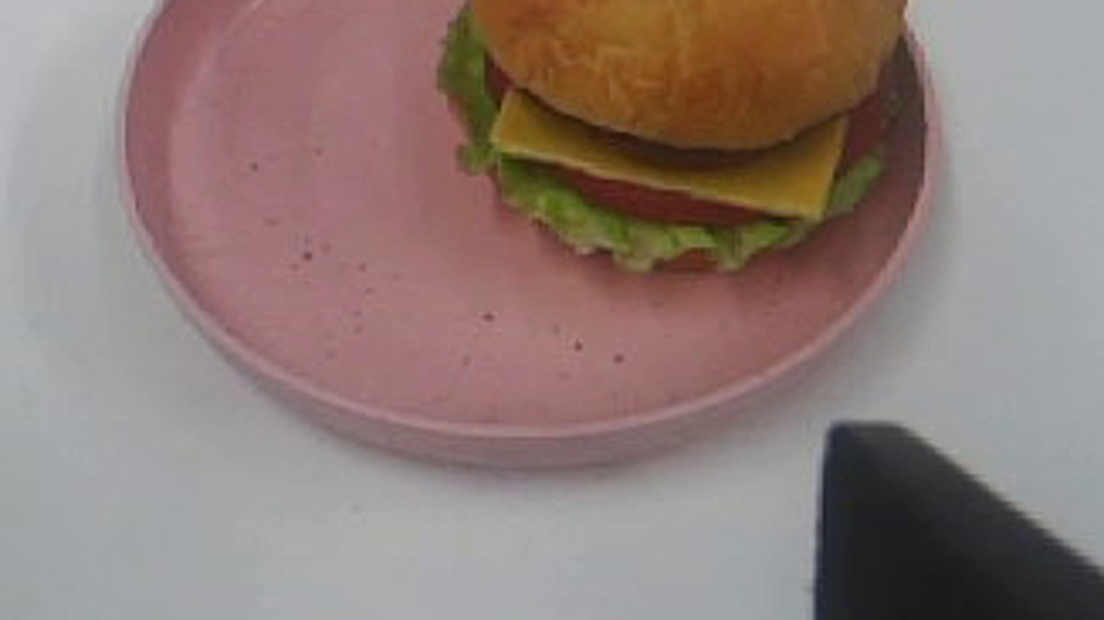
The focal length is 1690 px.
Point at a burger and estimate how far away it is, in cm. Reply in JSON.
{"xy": [672, 49], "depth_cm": 35.9}
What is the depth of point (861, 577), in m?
0.111
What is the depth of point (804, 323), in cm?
40.2
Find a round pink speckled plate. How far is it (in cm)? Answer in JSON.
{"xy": [360, 276], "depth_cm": 42.6}
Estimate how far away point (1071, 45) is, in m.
0.486
